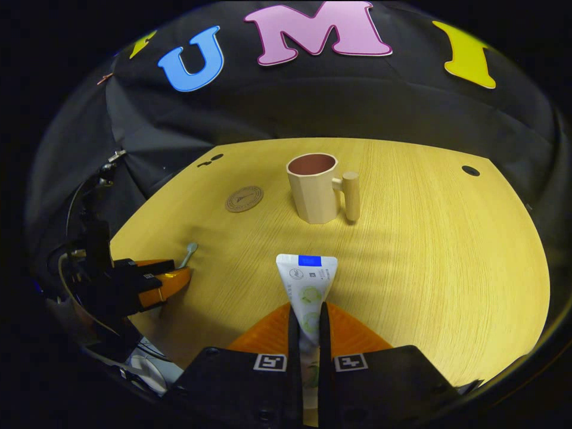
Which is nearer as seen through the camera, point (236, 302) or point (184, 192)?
point (236, 302)

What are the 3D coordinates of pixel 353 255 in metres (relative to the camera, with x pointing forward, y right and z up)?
(0.244, 0.091, -0.064)

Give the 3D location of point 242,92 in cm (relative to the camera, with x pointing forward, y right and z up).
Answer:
(49.9, -15.7, 45.4)

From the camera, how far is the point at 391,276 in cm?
20.3

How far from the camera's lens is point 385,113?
413 mm

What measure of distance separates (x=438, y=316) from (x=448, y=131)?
0.549 meters

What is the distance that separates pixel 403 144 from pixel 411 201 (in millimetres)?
301

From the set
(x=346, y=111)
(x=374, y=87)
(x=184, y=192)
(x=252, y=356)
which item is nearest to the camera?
(x=252, y=356)

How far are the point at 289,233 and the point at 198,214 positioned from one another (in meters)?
0.240

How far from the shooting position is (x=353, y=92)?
1.303ft

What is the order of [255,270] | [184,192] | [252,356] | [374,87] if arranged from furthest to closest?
1. [184,192]
2. [374,87]
3. [255,270]
4. [252,356]

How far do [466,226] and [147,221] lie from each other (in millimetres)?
771

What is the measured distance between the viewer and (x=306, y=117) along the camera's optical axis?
53.3 centimetres

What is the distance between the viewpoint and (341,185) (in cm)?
24.6

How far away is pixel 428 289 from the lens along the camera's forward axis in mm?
171

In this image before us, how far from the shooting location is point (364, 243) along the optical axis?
25.3 centimetres

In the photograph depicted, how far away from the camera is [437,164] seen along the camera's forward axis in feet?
1.159

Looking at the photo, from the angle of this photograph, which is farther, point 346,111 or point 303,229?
point 346,111

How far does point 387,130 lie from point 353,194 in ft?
1.303

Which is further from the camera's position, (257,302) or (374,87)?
(374,87)

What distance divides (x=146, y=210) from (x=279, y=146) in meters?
0.520

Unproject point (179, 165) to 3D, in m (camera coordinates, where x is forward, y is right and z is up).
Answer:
(0.840, -0.554, 0.284)

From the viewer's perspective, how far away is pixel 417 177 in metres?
0.335
